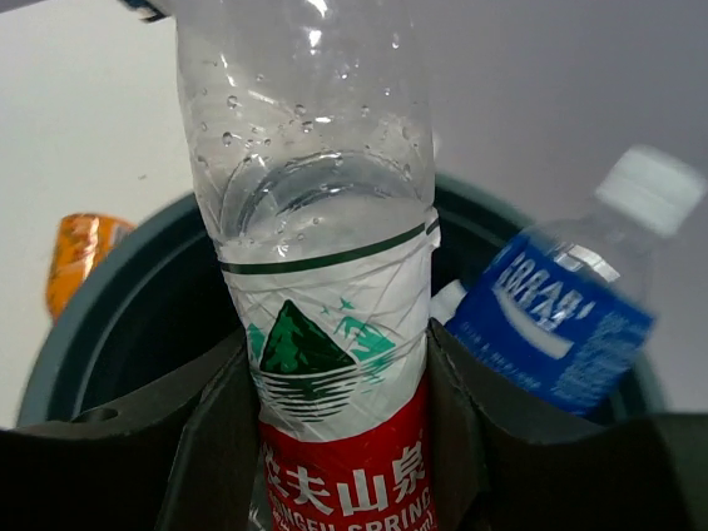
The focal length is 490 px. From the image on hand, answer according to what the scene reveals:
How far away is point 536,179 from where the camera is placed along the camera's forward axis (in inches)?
16.18

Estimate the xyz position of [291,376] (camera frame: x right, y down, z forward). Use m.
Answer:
(-0.013, 0.024, 0.106)

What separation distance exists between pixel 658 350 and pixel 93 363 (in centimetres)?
43.3

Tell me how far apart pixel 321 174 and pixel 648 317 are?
0.415ft

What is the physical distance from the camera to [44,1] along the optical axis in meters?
0.669

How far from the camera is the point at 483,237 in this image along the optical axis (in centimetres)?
23.1

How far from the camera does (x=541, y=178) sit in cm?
40.7

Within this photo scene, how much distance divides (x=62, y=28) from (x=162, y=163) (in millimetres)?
280

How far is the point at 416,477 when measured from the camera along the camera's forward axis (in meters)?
0.118

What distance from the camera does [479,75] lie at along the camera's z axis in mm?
397

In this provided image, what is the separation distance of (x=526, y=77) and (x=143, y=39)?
0.518m

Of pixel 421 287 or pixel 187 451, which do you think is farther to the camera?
pixel 421 287

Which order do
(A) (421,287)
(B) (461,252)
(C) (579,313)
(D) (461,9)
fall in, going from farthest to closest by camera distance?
1. (D) (461,9)
2. (B) (461,252)
3. (C) (579,313)
4. (A) (421,287)

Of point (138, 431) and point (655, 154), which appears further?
point (655, 154)

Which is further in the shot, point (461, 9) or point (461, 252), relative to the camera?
point (461, 9)

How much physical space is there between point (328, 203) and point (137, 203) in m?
0.456

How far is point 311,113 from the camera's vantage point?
0.385ft

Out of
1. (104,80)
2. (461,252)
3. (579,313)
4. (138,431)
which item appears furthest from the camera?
(104,80)

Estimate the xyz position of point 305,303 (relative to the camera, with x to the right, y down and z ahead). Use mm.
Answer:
(-10, 8, 102)

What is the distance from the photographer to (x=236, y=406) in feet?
0.332

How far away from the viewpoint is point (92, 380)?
173mm

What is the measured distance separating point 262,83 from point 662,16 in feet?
0.936

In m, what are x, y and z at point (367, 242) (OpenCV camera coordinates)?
(0.003, -0.005, 0.102)
